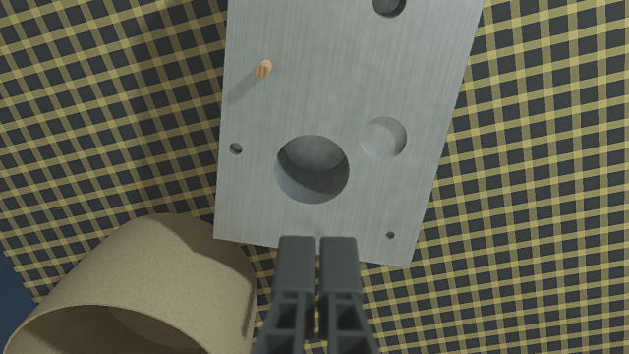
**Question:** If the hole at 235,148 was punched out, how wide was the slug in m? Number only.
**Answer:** 0.008

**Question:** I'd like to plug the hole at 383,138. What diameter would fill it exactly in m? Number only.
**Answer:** 0.028

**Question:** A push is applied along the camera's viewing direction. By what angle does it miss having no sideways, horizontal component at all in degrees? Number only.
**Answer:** 25

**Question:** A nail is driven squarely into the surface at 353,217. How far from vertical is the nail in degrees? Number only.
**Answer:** 0

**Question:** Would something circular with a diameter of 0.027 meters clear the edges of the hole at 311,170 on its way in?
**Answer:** Yes

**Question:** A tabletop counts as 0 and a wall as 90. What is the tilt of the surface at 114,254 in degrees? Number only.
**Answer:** 88

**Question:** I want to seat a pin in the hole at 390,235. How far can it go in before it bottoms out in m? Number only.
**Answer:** 0.005

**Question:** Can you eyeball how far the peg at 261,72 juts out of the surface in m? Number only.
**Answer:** 0.016

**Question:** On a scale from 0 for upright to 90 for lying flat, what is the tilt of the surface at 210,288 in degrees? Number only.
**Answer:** 2

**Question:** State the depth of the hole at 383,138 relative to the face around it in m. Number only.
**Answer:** 0.005

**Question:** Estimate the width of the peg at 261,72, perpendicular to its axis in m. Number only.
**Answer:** 0.007

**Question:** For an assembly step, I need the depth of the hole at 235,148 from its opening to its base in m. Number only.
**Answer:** 0.008

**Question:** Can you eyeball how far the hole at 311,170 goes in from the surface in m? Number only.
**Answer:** 0.052

